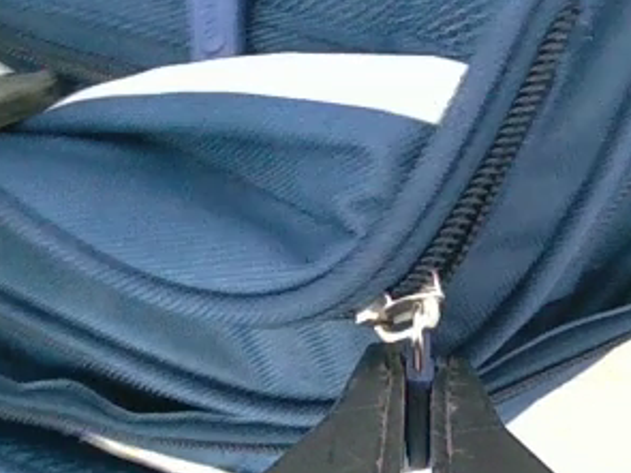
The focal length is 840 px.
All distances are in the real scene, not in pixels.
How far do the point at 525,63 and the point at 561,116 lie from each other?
1.3 cm

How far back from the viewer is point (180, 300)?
14.0 centimetres

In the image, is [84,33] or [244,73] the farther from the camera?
[84,33]

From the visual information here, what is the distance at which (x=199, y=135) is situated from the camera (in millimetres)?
149

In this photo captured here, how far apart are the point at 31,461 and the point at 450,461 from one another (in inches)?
5.94

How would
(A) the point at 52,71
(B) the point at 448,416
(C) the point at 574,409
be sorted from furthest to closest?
(C) the point at 574,409 → (A) the point at 52,71 → (B) the point at 448,416

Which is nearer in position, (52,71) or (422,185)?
(422,185)

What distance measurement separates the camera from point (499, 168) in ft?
0.398

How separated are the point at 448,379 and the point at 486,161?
0.107 ft

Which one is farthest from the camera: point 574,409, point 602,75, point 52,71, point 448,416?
point 574,409

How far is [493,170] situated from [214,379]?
77 mm

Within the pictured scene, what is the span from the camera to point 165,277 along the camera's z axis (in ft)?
0.459

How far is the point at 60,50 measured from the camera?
180 millimetres

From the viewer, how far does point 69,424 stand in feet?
0.646

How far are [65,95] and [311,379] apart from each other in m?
0.075

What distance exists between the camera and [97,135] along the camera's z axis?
16.1cm

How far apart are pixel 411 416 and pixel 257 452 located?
6.5 cm

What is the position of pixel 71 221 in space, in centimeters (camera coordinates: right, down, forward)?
(-4.1, -0.2, 15.0)

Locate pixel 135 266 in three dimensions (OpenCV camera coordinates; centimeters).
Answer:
(-2.9, 0.5, 14.2)

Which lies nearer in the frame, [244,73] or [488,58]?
[488,58]

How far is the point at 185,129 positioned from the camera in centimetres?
14.8

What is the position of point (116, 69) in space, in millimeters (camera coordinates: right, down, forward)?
(-39, -33, 174)

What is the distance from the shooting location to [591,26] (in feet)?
0.402
